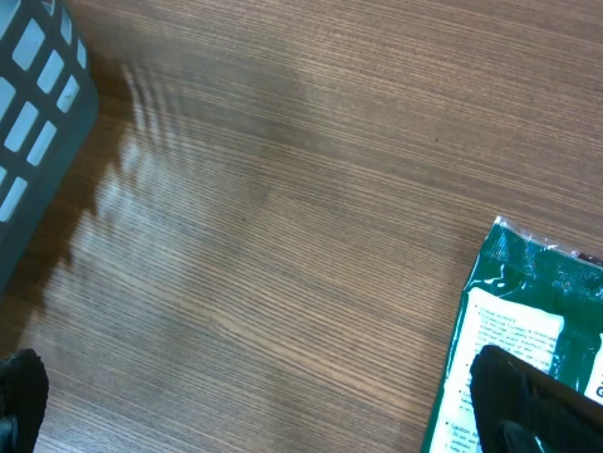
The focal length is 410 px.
How much more forward travel do the fingers need to be level with the packet near x=555, y=306? Tell me briefly.
The packet near x=555, y=306: 120 millimeters.
How far to the side of the end effector does the packet near x=555, y=306 lie? Tell me briefly.
Close to 172 millimeters right.
